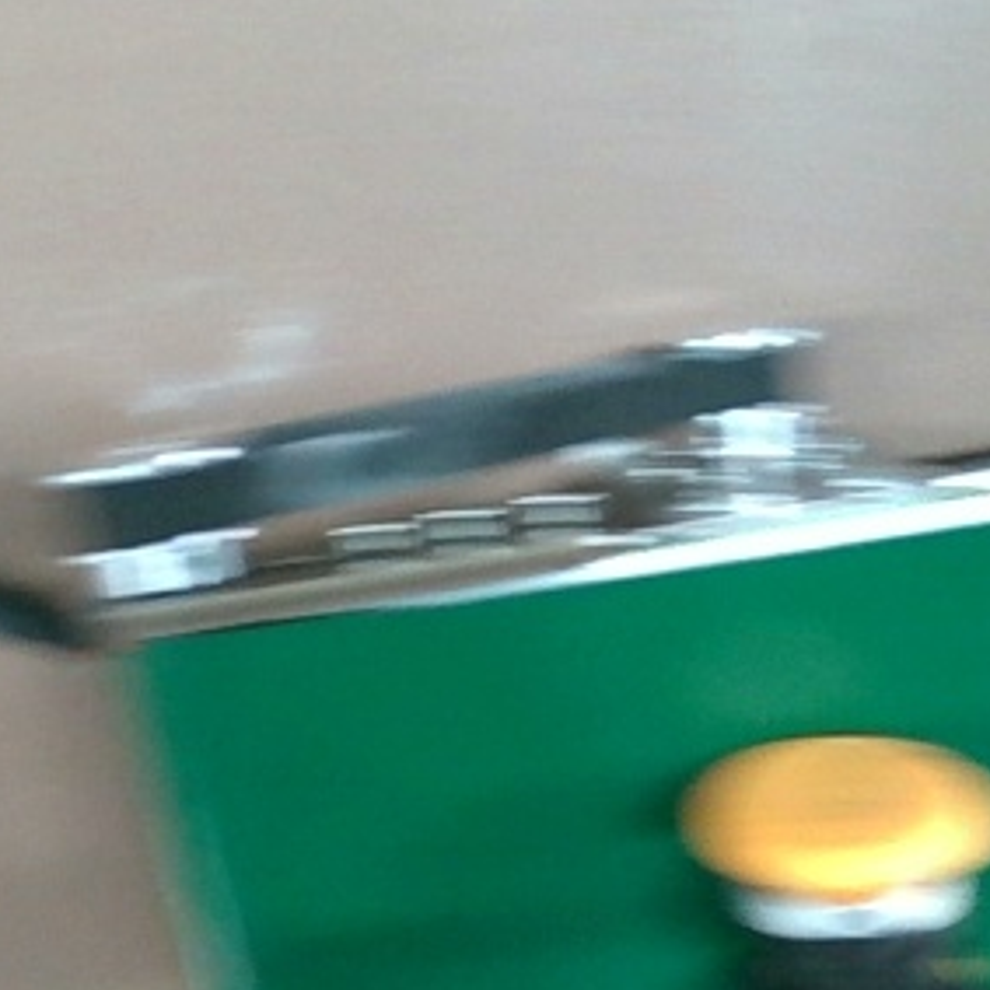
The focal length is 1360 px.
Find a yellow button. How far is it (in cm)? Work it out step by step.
Pixel: (802, 816)
Endpoints: (850, 736), (850, 897)
Size in pixels = 897 - 736 = 161 px
Real size ~ 2.5 cm
Depth = focal length * real size / size in pixels = 1360 * 2.5 / 161 = 21.1 cm
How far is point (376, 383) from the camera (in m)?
0.27
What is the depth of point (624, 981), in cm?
23.1
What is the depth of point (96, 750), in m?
0.29
